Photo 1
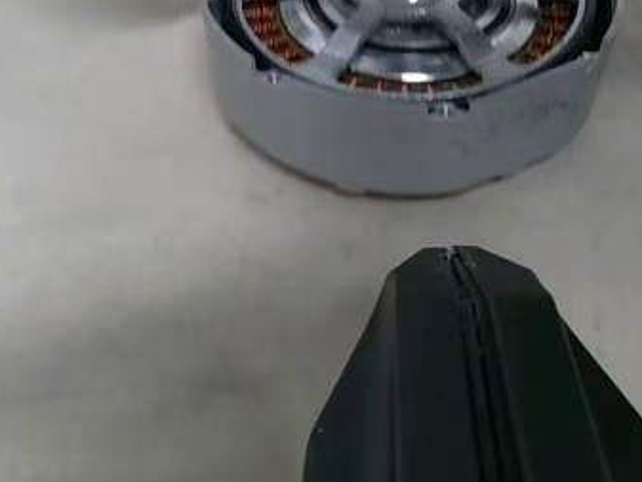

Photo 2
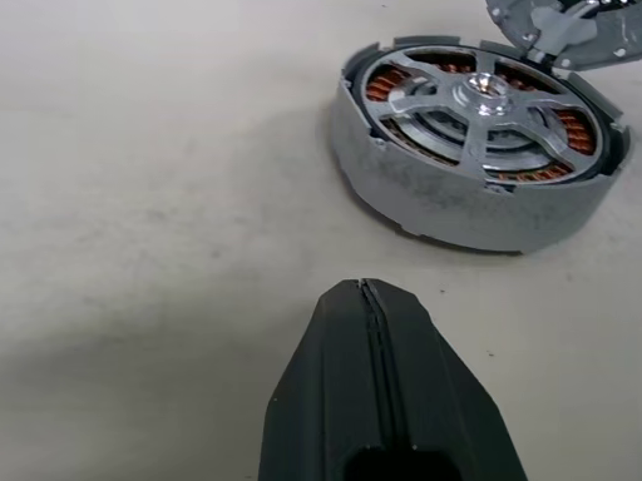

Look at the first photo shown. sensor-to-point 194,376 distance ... 13.8 cm.
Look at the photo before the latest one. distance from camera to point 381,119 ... 14.8 cm.
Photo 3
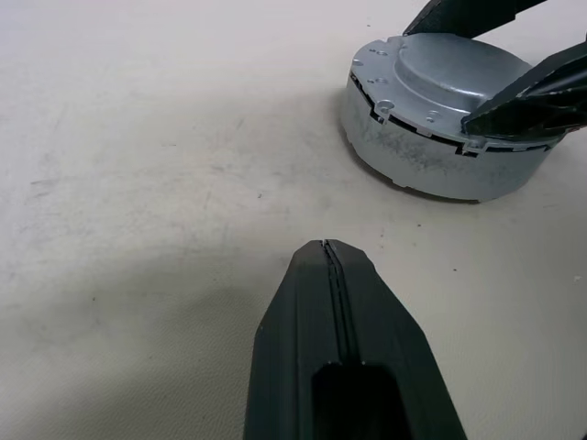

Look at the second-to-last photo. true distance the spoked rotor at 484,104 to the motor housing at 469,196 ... 4.3 cm.
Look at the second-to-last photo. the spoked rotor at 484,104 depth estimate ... 16.9 cm.
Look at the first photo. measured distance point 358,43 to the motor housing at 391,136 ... 2.3 cm.
